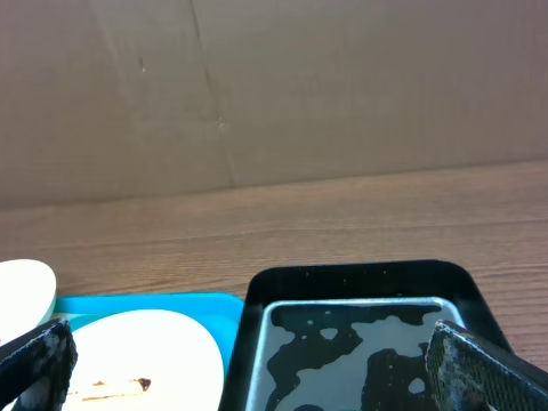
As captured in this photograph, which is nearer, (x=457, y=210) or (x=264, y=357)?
(x=264, y=357)

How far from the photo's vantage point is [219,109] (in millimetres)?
586

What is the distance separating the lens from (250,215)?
1.817 ft

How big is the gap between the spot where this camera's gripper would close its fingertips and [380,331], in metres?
0.25

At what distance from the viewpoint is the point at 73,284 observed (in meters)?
0.45

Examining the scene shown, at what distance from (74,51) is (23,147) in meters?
0.23

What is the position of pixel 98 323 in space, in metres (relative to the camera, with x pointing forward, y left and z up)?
(0.345, 0.169, -0.114)

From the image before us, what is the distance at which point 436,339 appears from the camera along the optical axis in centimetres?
9.4

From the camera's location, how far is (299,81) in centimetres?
55.4

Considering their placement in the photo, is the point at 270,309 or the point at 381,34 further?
the point at 381,34

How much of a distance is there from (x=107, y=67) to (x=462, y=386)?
2.063 ft

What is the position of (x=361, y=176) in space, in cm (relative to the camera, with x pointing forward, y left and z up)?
(61.8, -14.2, 4.8)

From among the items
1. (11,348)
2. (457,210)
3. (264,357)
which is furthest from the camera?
(457,210)

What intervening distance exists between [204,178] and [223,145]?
73mm

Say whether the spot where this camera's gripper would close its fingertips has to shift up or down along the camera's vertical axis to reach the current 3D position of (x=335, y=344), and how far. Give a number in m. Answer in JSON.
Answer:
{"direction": "down", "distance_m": 0.081}

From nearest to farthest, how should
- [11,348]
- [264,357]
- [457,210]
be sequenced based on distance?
[11,348], [264,357], [457,210]

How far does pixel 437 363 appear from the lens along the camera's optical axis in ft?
0.31

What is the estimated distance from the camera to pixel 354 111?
56.9 centimetres

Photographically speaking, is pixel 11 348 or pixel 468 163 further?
pixel 468 163

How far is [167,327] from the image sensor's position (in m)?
0.33

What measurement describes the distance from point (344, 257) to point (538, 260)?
18.5 cm

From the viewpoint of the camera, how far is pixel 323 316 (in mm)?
340

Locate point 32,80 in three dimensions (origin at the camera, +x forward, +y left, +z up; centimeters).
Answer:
(59.1, 40.6, 21.0)

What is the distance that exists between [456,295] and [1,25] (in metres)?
0.72

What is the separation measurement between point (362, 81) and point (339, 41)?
0.07 m

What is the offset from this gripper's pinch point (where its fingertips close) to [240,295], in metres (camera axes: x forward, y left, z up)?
(0.299, 0.030, -0.061)

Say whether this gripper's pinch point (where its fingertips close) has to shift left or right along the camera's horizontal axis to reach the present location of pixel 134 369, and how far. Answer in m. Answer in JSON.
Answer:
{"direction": "left", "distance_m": 0.114}
